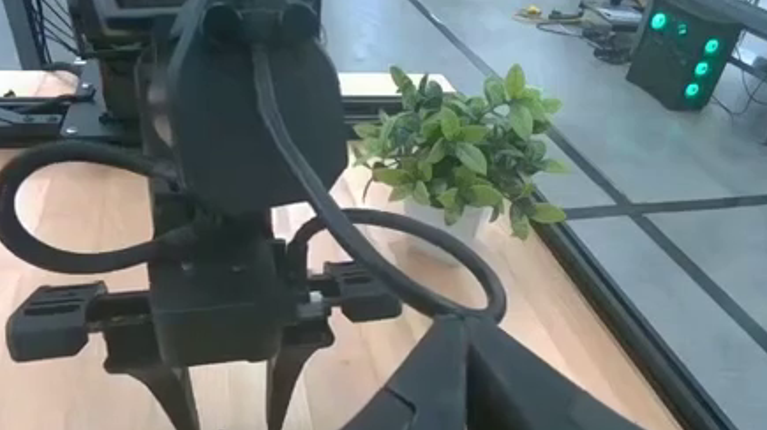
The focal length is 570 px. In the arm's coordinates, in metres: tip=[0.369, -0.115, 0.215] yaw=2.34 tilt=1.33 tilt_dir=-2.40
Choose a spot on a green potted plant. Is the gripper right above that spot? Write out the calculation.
Green potted plant: at (454, 152)
Where the gripper would land: below the image
Gap right in the image ≈ 0.031 m
Gap up in the image ≈ 0.287 m
Image right, in the arm's axes = (cos(yaw), sin(yaw)) = (cos(2.34), sin(2.34)) = (-0.696, 0.718)
Image up, in the arm's axes = (-sin(yaw), cos(yaw)) = (-0.718, -0.696)
Move = gap right · image right + gap up · image up = 0.031 · (-0.696, 0.718) + 0.287 · (-0.718, -0.696) = (-0.228, -0.177) m
Target = tip + move = (0.369, -0.115) + (-0.228, -0.177) = (0.141, -0.292) m
Length of the move = √((-0.228)² + (-0.177)²) = 0.289 m
Lined up (within 0.02 m)? 0.289 ≥ 0.02, so no
